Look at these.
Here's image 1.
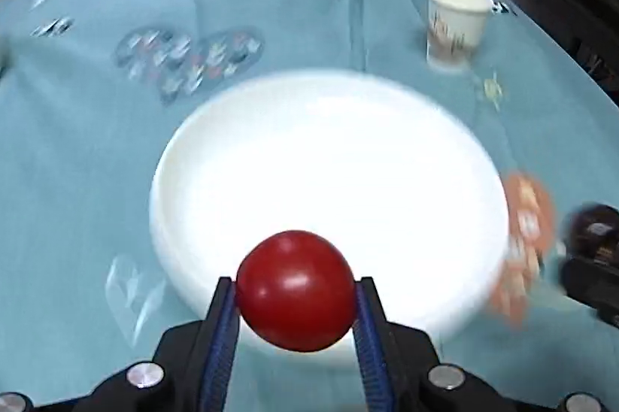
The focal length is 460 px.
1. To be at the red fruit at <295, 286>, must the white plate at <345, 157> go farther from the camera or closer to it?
closer
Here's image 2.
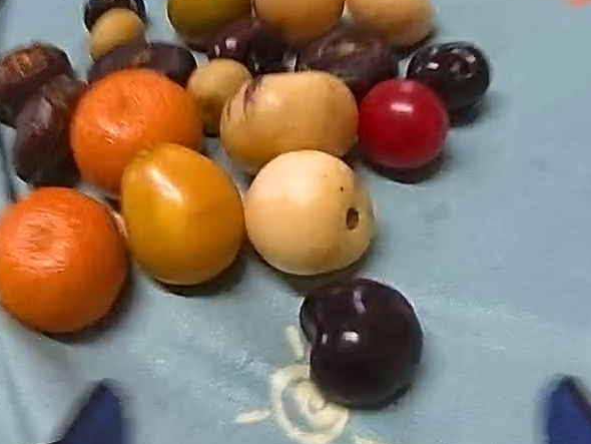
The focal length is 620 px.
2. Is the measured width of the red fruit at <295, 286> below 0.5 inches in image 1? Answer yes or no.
no
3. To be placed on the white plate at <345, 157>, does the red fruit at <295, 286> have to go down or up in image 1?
up
